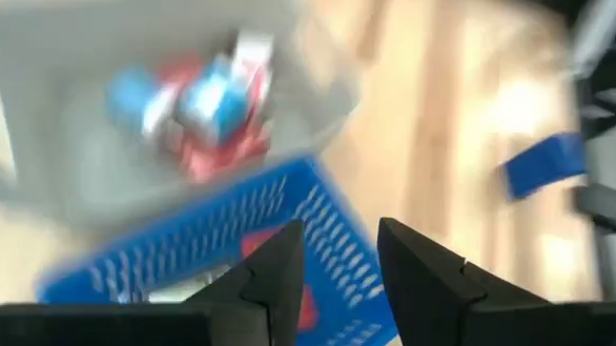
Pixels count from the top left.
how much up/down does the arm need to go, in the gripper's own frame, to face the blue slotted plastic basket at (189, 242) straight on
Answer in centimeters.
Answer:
It's 5.0cm down.
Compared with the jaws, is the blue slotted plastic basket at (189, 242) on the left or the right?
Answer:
It's left for the blue slotted plastic basket at (189, 242).
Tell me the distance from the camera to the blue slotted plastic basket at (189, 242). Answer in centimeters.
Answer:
The blue slotted plastic basket at (189, 242) sits about 19.7cm away.
